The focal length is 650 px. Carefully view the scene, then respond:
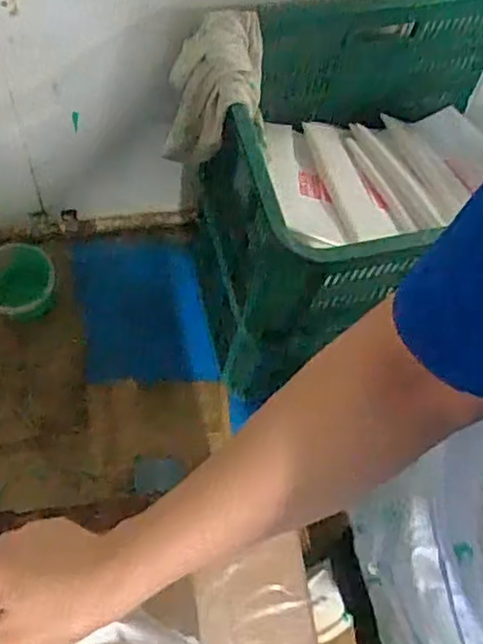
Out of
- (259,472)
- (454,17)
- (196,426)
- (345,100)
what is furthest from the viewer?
(196,426)

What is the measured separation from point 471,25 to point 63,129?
65.8 centimetres

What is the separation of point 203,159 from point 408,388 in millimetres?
596

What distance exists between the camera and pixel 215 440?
3.951ft

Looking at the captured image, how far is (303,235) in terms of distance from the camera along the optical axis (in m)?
0.886

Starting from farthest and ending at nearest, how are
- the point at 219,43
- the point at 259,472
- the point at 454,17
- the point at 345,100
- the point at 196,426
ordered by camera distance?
1. the point at 196,426
2. the point at 345,100
3. the point at 454,17
4. the point at 219,43
5. the point at 259,472

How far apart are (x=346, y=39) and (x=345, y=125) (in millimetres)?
186

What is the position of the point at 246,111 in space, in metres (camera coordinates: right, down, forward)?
(0.006, -0.257, 0.771)

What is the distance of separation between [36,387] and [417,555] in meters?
0.882

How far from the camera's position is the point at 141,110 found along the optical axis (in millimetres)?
1041

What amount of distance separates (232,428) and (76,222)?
515 millimetres

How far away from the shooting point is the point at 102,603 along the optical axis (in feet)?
1.261

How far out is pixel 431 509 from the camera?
540mm

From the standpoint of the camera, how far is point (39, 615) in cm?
37.8

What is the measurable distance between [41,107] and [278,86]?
0.383m

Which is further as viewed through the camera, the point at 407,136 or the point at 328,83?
the point at 407,136

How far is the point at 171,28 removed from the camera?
897mm

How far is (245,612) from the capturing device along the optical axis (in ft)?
2.075

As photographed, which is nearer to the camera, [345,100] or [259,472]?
[259,472]

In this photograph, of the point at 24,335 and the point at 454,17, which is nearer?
the point at 454,17

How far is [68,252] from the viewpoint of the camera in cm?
131.1

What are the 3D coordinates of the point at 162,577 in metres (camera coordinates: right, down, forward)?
(-0.046, 0.144, 0.385)

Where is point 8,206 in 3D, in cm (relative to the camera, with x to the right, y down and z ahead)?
(-45.5, -22.7, 121.4)
